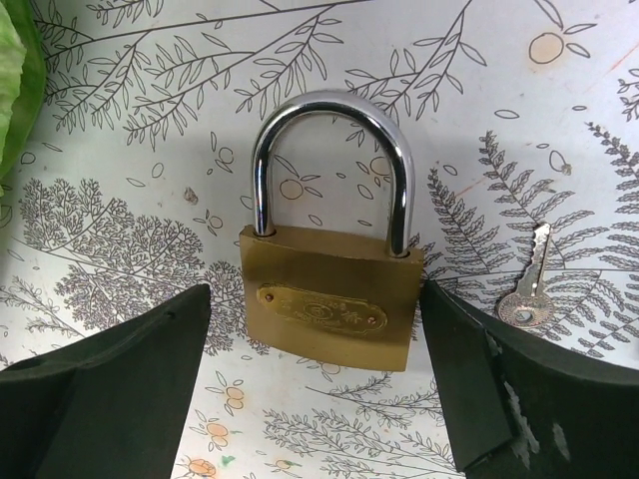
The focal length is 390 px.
Sideways adjustment for the small silver key @ (526, 308)? right by 8 cm
How far is the brass padlock @ (331, 294) from my fingertips? 1 cm
